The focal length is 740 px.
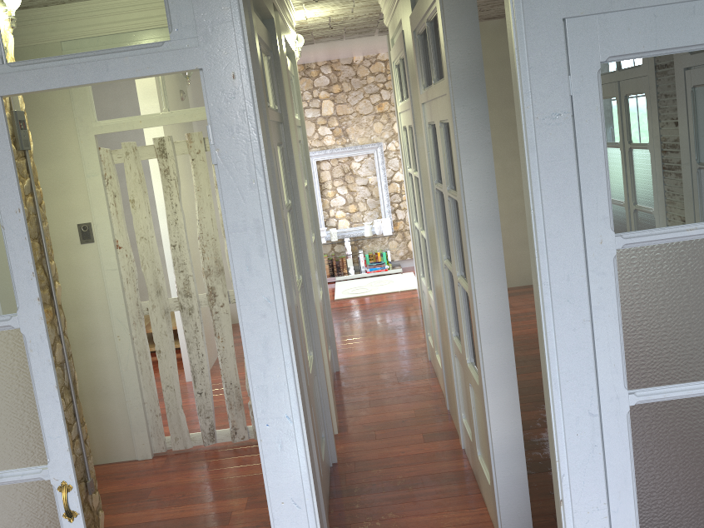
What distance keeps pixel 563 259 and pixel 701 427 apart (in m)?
0.62

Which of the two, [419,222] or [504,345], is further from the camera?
[419,222]

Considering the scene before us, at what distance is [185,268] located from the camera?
4.83 meters

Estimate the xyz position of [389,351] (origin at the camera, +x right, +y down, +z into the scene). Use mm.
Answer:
(340, 788, 6668)

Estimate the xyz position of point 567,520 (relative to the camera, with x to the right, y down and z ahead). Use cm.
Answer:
(60, 70, 207)

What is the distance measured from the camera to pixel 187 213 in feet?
22.0

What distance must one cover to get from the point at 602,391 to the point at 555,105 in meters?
0.77

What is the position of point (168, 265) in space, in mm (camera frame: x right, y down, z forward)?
(-1598, 10, 6402)

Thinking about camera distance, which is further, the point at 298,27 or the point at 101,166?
the point at 298,27

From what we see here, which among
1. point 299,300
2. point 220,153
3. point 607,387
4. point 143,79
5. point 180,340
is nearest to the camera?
point 220,153

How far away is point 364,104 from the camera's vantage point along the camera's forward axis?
10.1m

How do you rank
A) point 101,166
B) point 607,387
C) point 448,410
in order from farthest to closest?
point 448,410, point 101,166, point 607,387

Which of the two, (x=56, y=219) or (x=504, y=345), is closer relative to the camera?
(x=504, y=345)

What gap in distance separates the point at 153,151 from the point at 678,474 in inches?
145

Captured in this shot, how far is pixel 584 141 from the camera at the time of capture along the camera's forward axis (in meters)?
1.89

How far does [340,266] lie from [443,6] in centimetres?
740

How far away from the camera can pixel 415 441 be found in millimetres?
4722

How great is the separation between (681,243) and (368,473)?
285cm

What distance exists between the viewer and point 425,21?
11.8ft

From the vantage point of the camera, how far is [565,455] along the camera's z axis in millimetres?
2034

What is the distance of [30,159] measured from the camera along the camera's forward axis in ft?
11.3

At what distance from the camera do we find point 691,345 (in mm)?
1999

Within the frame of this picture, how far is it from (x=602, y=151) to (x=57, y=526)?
179 centimetres
